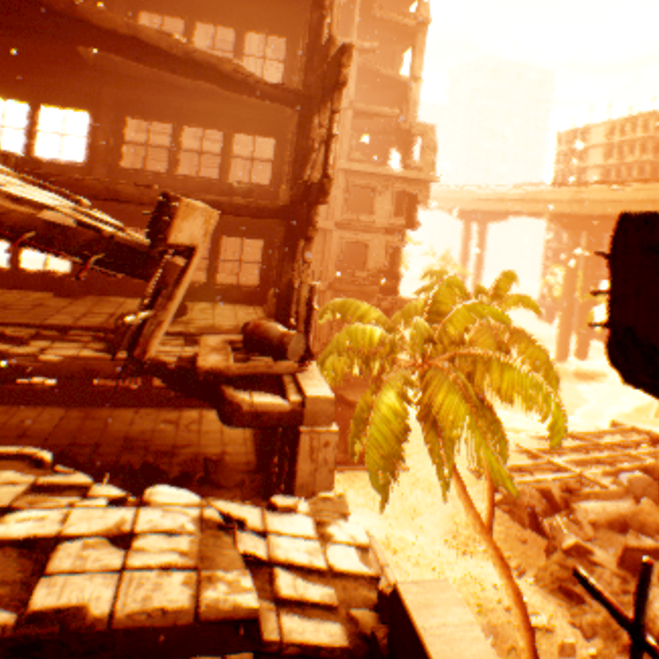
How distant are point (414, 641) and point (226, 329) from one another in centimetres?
1116

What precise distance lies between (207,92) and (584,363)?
68566 mm

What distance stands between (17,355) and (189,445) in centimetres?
565

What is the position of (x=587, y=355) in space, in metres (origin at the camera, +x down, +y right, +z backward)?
(2.96, 31.34, -76.94)

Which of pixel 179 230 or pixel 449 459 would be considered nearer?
pixel 179 230

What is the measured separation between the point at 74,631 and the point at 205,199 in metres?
10.4

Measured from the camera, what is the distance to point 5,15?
1155 centimetres

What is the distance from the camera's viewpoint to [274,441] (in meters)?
15.1

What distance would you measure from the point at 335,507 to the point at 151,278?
11.3ft

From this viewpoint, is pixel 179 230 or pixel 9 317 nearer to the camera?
pixel 179 230

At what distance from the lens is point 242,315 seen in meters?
17.5

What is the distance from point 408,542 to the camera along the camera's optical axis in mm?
27434

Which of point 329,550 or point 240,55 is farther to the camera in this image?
point 240,55

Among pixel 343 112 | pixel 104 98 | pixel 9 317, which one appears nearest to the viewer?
pixel 9 317

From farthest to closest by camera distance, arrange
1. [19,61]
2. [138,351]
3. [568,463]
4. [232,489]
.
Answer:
[568,463] > [19,61] > [232,489] > [138,351]

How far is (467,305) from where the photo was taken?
61.7ft

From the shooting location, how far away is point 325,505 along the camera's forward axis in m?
8.08

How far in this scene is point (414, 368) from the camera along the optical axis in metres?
19.4

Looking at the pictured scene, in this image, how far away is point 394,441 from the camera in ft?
59.1

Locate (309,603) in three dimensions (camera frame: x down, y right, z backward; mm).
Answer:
(2182, -108, -5964)

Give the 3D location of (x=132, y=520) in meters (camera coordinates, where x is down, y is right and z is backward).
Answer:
(1.57, -1.65, -6.37)

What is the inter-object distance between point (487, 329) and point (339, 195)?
10.9 meters

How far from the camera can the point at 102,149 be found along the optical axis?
708 inches
